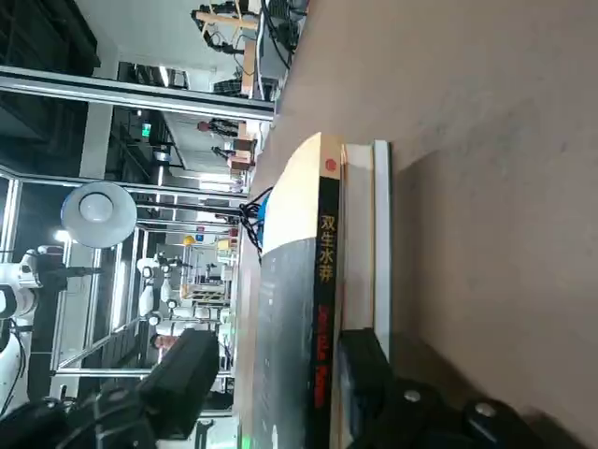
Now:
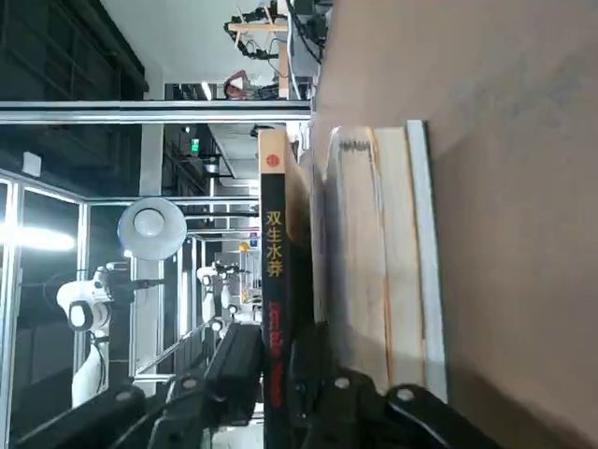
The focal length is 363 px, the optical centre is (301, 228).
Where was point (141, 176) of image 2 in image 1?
[83, 156]
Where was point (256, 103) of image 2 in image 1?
[217, 97]
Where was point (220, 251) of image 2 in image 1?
[163, 242]
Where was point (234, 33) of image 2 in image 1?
[202, 22]
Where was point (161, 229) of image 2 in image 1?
[109, 216]
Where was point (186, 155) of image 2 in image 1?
[135, 140]
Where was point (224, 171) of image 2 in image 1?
[175, 161]
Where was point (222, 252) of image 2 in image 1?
[165, 244]
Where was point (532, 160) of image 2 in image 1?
[478, 189]
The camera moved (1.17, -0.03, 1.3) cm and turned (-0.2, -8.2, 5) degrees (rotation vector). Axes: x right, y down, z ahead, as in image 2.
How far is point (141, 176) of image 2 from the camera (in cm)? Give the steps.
Match in image 1: (83, 156)
Lens distortion: small
Without the rotation = (83, 156) rotated by (0.2, 8.2, -5) degrees = (143, 176)
Shift in x = 143 - 141 = 2 px, too small to triangulate
Depth by eye ~ 535.3 cm
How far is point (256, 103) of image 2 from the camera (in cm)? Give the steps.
Match in image 1: (217, 97)
Lens distortion: small
Without the rotation = (217, 97) rotated by (0.2, 8.2, -5) degrees = (259, 104)
Shift in x = 259 - 256 = 3 px, too small to triangulate
Depth by eye ~ 84.4 cm
